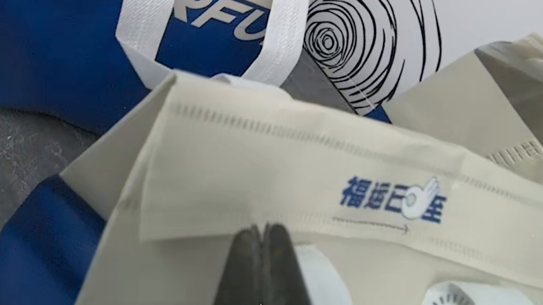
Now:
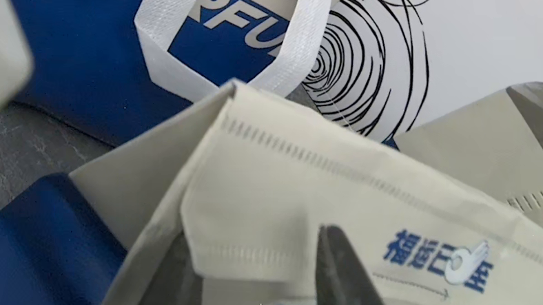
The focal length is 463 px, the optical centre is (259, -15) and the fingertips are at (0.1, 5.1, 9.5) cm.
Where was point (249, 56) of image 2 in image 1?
[238, 48]
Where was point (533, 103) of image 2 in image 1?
[503, 62]
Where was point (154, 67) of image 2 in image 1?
[142, 72]
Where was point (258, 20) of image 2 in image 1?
[244, 14]
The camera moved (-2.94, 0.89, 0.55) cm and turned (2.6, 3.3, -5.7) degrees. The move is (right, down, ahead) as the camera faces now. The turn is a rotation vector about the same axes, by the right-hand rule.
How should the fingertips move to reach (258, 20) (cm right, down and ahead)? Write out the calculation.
Same point in image 1: (244, 14)
Lens distortion: small
Corrected for the turn = (244, 14) rotated by (-2.6, -3.3, 5.7) degrees = (213, 32)
Shift in x = 213 − 258 = -45 px
Pixels from centre = 213 − 259 = -46 px
Depth = (focal length × move right − pixels from centre × move ahead) ÷ shift = (463 × (-2.94) − (-46) × 0.55) ÷ (-45) = (-1361.22 − (-25.3)) ÷ (-45) = -1335.92 ÷ (-45) = 29.7 cm
Right of the camera ≈ 0.0 cm
Down from the camera ≈ 2.1 cm
Offset = (right, down, depth) − fingertips = (0.0, 2.1, 29.7) − (0.1, 5.1, 9.5) = (-0.1, -3.0, 20.2) cm
Between the fingers? no
